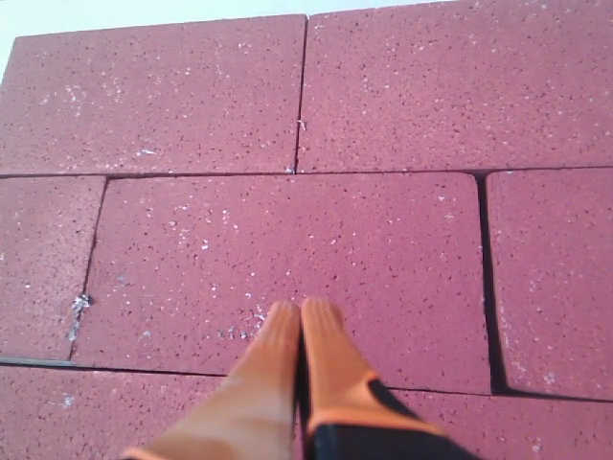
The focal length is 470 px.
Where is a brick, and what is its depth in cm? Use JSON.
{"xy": [550, 216], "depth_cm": 25.3}
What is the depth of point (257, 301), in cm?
27.3
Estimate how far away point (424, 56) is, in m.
0.298
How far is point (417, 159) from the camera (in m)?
0.278
